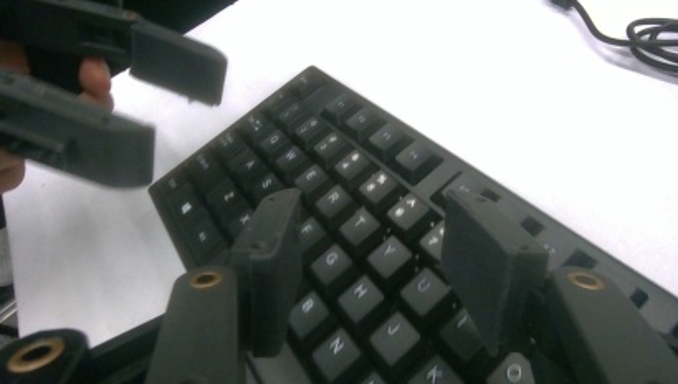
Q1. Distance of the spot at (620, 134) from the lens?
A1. 16.8cm.

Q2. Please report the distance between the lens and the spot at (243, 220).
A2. 17.2cm.

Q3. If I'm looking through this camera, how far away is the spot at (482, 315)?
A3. 7.9cm.

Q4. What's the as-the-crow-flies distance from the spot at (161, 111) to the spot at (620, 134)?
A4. 29.7cm.

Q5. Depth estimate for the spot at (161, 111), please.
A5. 28.1cm.

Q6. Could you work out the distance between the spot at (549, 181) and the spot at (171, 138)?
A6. 23.9cm.

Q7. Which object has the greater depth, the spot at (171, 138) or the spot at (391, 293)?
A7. The spot at (171, 138).

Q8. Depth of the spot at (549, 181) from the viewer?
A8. 16.4cm.

